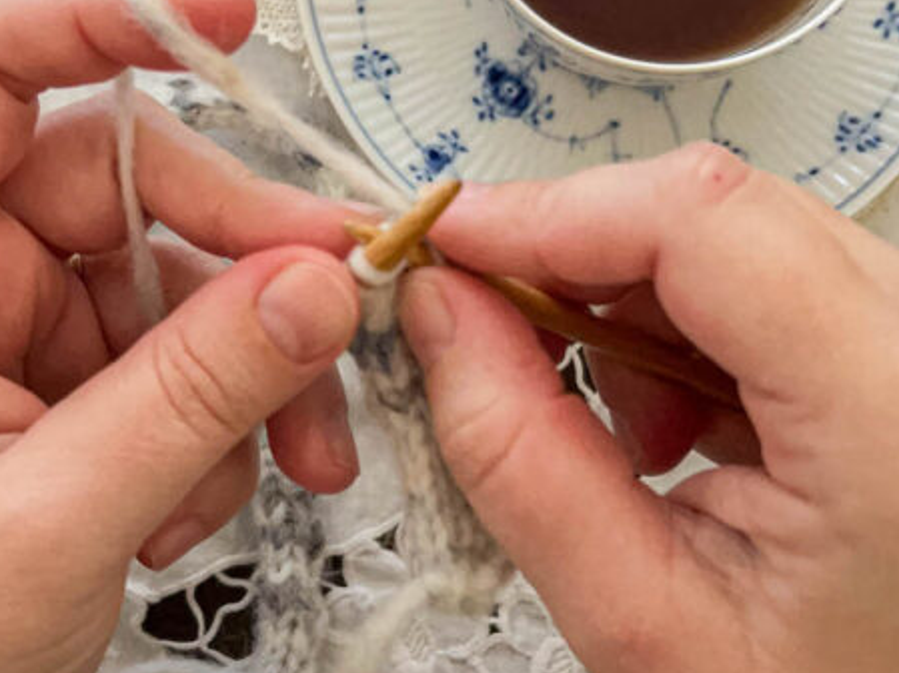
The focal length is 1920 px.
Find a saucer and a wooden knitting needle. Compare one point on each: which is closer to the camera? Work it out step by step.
Saucer: at (503, 75), depth: about 39.6 cm
Wooden knitting needle: at (575, 321), depth: about 33.1 cm
Comparison: 33.1 < 39.6
Answer: wooden knitting needle
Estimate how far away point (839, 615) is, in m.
0.298
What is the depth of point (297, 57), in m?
0.405
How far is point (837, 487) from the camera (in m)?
0.295
